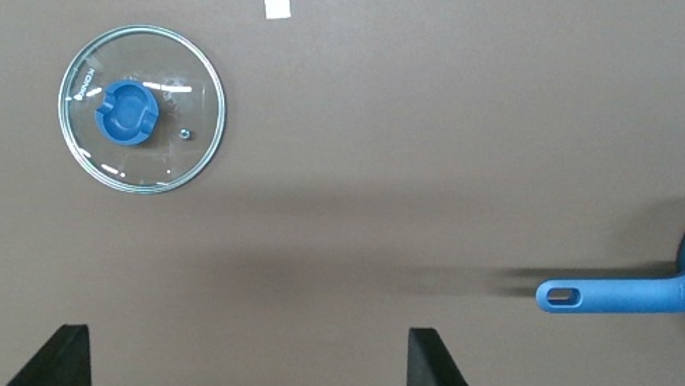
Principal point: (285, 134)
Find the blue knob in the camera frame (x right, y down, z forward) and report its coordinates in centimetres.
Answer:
[-14.9, -2.0, 51.1]
